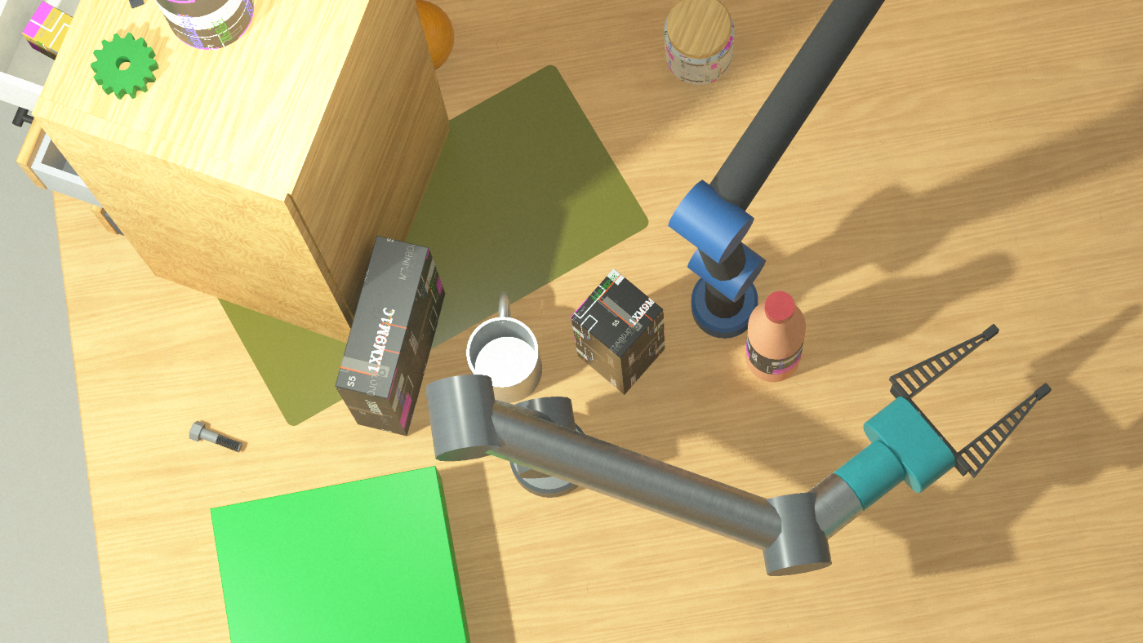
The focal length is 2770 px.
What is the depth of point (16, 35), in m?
2.606
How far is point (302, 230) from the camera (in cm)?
256.6
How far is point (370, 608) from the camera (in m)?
2.890
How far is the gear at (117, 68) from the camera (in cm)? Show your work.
Actual size ≈ 5.8 cm
Edges: (95, 80), (153, 51)
Size in pixels = sqrt((153 - 95)^2 + (80 - 51)^2) = 65 px
Depth = focal length * actual size / size in pixels = 2770 * 5.8 / 65 = 247.2 cm
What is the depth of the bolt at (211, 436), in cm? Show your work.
Actual size ≈ 5.8 cm
Edges: (191, 428), (240, 448)
Size in pixels = sqrt((240 - 191)^2 + (448 - 428)^2) = 53 px
Depth = focal length * actual size / size in pixels = 2770 * 5.8 / 53 = 303.1 cm
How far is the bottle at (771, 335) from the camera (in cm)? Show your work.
Actual size ≈ 5.9 cm
Edges: (747, 333), (804, 339)
Size in pixels = sqrt((804 - 747)^2 + (339 - 333)^2) = 57 px
Depth = focal length * actual size / size in pixels = 2770 * 5.9 / 57 = 286.7 cm
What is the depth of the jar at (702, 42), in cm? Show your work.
Actual size ≈ 7.4 cm
Edges: (664, 42), (733, 42)
Size in pixels = 733 - 664 = 69 px
Depth = focal length * actual size / size in pixels = 2770 * 7.4 / 69 = 297.1 cm
